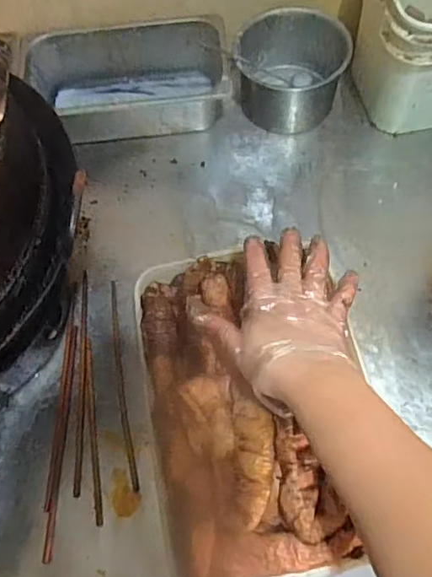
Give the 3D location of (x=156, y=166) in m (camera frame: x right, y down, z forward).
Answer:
(-0.094, -0.190, 0.809)

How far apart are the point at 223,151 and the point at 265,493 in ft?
1.722

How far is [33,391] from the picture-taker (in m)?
0.678

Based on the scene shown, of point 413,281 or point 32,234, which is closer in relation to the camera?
point 32,234

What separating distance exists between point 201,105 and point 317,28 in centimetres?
21.5

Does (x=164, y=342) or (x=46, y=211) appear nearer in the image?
(x=46, y=211)

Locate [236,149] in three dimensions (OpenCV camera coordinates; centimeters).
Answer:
(3.2, -21.7, 81.2)

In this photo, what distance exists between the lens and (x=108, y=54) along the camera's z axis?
0.838 m

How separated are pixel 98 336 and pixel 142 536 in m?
0.260

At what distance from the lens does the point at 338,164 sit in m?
0.793

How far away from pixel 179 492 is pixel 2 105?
0.381m

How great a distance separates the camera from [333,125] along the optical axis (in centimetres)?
84.6

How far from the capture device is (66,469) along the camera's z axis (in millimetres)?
630

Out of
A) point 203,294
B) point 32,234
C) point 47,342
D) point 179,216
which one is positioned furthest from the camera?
point 179,216

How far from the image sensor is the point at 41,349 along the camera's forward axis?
0.698 meters

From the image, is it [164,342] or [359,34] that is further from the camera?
[359,34]

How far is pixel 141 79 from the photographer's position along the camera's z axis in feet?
2.857

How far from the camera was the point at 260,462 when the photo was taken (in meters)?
0.488

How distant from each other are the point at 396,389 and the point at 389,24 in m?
0.466

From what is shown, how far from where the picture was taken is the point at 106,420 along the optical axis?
655 millimetres

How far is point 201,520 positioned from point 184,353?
0.565 feet

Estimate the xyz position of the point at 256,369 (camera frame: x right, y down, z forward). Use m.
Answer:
(0.035, 0.070, 0.445)

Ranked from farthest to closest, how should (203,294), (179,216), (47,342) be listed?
(179,216), (47,342), (203,294)
